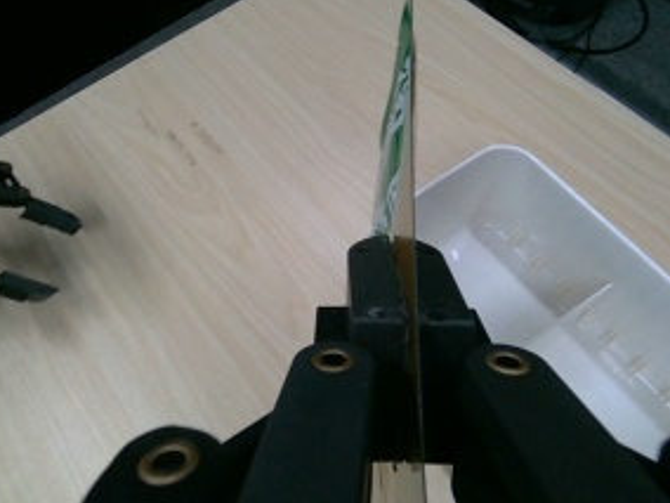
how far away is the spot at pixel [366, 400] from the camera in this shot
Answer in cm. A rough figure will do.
6 cm
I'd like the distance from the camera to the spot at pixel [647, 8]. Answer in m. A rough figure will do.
1.47 m
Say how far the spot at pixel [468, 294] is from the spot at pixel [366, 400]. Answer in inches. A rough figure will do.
14 in
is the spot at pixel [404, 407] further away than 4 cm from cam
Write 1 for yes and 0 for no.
1
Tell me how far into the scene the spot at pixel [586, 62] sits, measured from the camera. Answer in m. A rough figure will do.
1.40 m
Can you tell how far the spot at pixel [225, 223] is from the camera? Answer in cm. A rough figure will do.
44 cm
